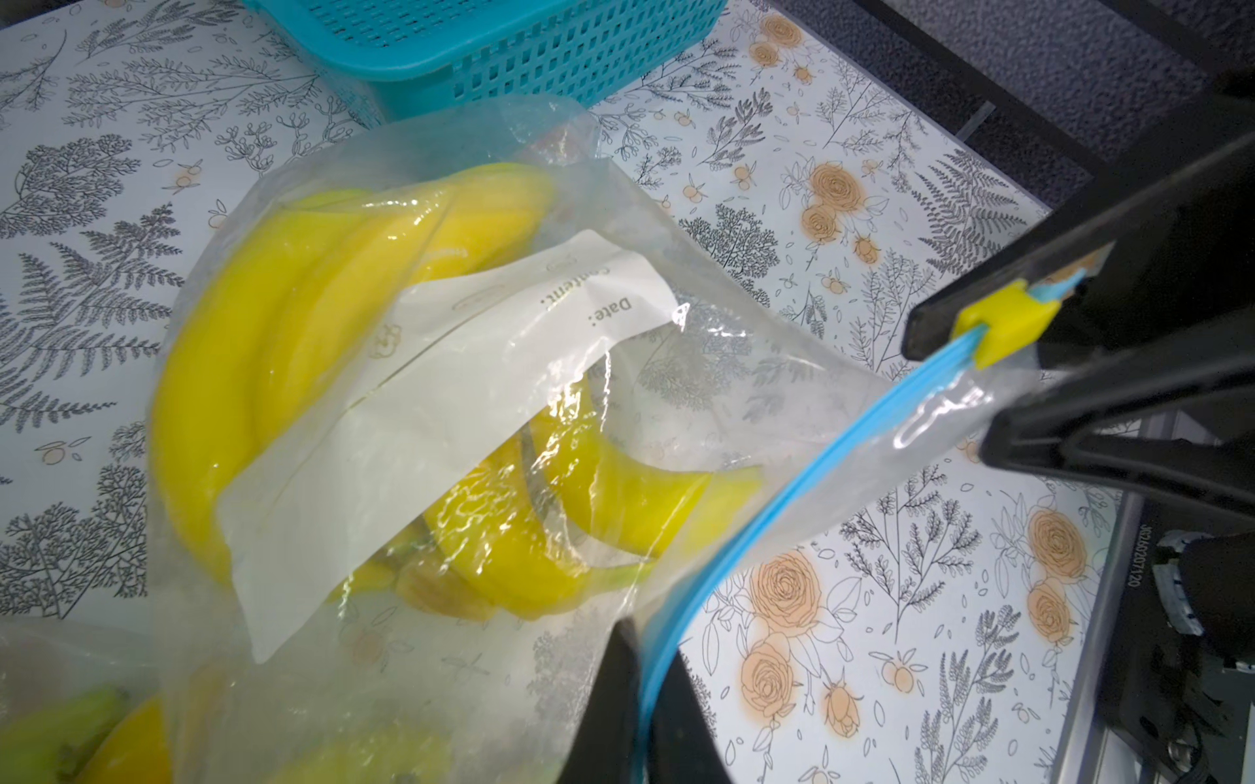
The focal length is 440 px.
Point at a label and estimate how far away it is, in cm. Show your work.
Position in the image: (481, 341)
Endpoints: (361, 352), (464, 475)
Size in the image = sqrt((464 - 361)^2 + (475 - 352)^2) = 160 px
Actual size ≈ 5.1 cm
Depth = focal length * actual size / size in the image = 440 * 5.1 / 160 = 14.0 cm
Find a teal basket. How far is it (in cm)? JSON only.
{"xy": [407, 58], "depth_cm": 17.4}
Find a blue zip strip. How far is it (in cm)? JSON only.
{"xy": [669, 616], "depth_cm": 8.5}
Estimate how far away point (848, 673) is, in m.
0.221
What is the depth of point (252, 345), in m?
0.169
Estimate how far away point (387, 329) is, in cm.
14.6
